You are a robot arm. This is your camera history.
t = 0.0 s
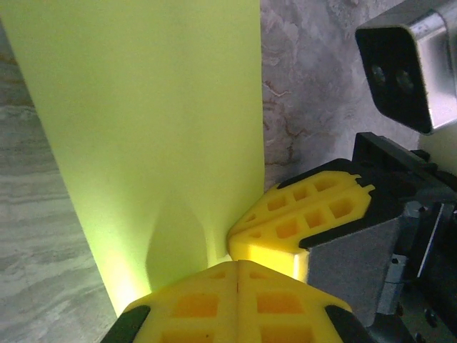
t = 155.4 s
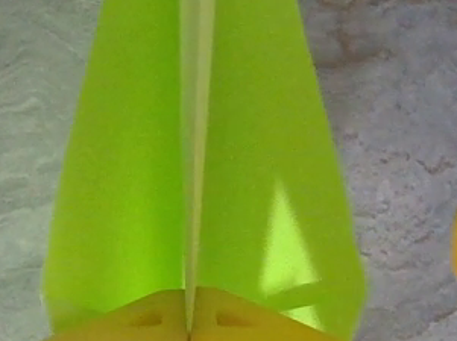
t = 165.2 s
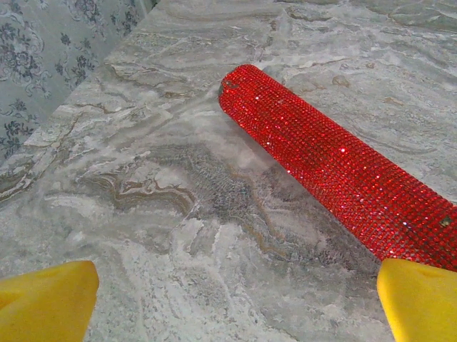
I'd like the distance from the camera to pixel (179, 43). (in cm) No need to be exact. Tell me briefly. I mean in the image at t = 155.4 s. 11 centimetres or so.
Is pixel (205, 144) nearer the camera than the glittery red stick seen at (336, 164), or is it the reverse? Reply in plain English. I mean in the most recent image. The glittery red stick seen at (336, 164), by the look of it.
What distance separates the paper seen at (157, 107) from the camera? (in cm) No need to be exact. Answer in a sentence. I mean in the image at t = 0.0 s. I'd estimate 8 centimetres.
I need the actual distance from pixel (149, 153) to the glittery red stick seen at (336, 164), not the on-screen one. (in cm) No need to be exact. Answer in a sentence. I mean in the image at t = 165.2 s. My estimate is 13 centimetres.
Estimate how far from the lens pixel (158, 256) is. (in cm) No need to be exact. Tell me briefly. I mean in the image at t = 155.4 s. Close to 11 centimetres.
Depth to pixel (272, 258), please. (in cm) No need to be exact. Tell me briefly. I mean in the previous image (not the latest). Close to 11 centimetres.
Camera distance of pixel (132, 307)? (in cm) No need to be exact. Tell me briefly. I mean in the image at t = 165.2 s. About 14 centimetres.
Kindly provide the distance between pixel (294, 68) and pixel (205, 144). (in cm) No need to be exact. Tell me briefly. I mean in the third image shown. Looks like 11 centimetres.
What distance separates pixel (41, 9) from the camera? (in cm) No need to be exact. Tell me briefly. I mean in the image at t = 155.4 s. About 12 centimetres from the camera.
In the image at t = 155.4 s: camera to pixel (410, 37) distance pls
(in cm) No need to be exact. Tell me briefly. Maybe 17 centimetres.
